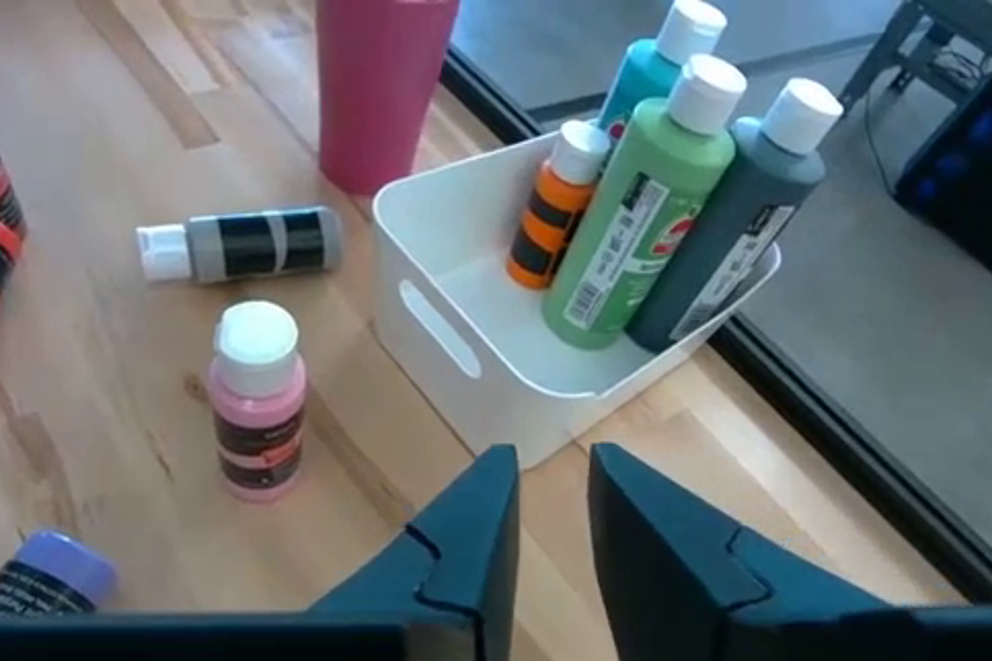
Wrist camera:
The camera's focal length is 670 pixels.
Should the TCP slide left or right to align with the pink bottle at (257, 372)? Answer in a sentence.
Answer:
The pink bottle at (257, 372) lies to the gripper's left.
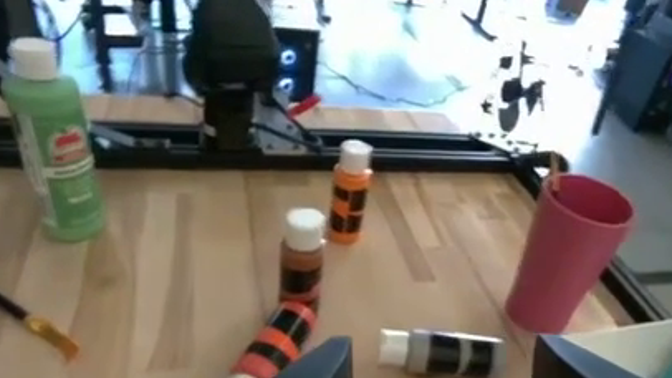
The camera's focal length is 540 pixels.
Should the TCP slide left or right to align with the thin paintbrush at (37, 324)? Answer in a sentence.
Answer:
The thin paintbrush at (37, 324) lies to the gripper's left.
